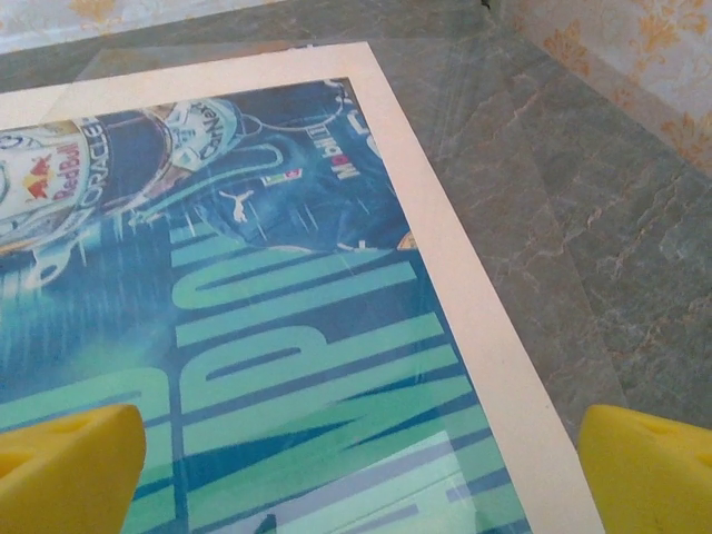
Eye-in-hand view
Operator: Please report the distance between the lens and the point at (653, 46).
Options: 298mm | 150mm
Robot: 298mm
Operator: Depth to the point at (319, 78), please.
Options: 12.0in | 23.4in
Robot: 12.0in
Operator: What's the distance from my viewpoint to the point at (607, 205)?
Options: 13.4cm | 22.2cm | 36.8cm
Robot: 22.2cm
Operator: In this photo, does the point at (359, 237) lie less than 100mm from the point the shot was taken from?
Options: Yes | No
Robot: No
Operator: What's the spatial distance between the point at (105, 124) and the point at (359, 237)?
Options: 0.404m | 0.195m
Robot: 0.195m
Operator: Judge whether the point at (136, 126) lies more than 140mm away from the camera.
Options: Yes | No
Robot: Yes
